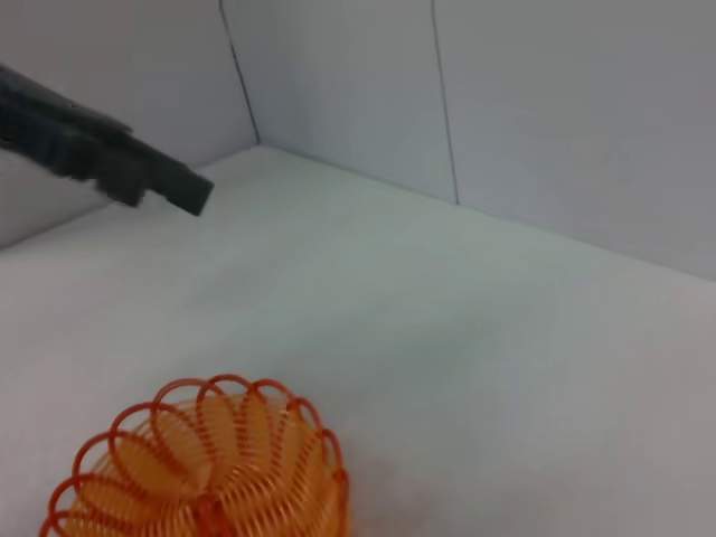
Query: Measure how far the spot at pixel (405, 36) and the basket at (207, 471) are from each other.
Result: 38.3 centimetres
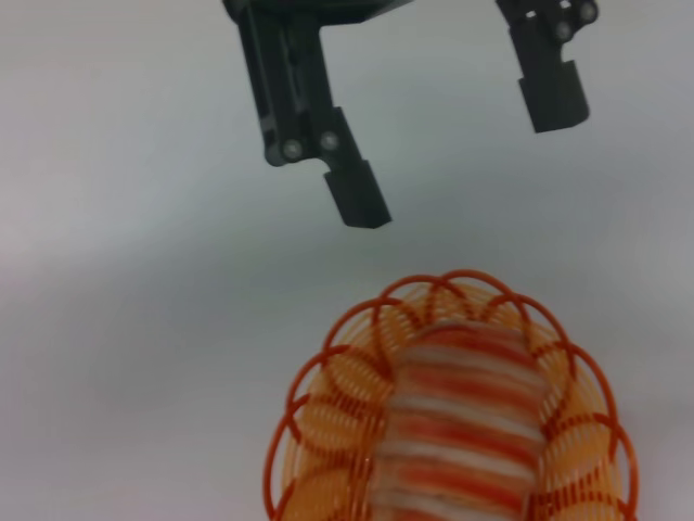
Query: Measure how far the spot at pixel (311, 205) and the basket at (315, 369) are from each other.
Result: 8.6 centimetres
